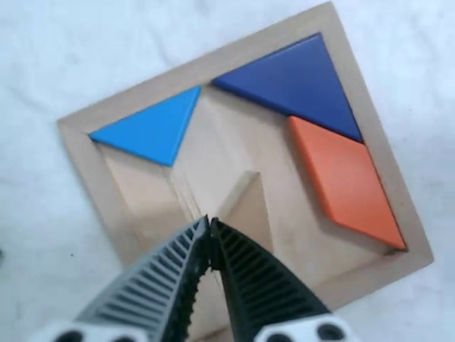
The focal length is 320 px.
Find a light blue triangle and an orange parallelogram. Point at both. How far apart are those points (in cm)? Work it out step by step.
Light blue triangle: at (150, 131), depth ~ 13.1 cm
Orange parallelogram: at (348, 182), depth ~ 13.6 cm
Gap across the image ~ 8.5 cm
Depth gap = 13.6 - 13.1 = 0.5 cm
Total distance = sqrt(gap across the image**2 + depth gap**2) = sqrt(8.5**2 + 0.5**2) = 8.5 cm
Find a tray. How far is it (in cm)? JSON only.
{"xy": [263, 44], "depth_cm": 13.2}
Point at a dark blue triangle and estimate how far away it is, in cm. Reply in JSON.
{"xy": [295, 81], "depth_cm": 13.2}
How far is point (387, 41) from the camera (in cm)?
14.2
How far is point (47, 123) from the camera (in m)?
0.135
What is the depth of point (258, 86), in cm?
13.1
